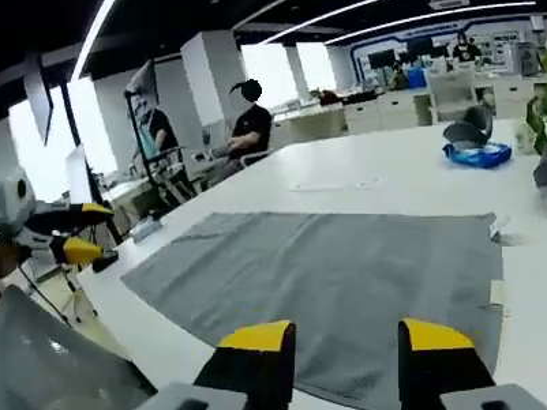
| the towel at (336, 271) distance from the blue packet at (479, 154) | 437 mm. |
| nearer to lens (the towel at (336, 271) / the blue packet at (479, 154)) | The towel. |
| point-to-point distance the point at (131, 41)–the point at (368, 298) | 4808 mm. |
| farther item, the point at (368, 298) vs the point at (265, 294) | The point at (265, 294). |
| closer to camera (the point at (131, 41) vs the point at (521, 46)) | The point at (521, 46). |
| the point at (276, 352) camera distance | 85 mm. |
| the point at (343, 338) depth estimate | 276 mm. |
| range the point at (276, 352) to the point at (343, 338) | 225 mm. |
